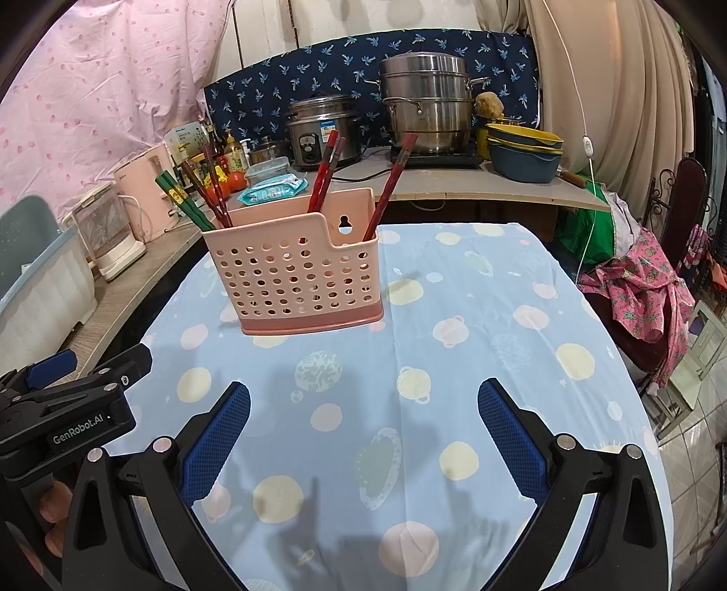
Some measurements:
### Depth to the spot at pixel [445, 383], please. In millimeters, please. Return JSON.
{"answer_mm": 263}

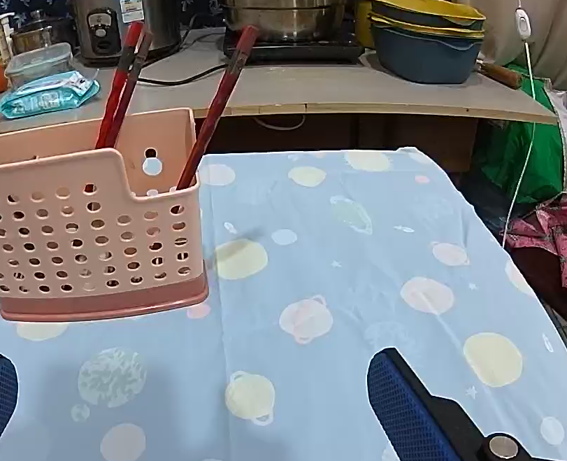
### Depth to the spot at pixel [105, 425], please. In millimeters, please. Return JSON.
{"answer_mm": 249}

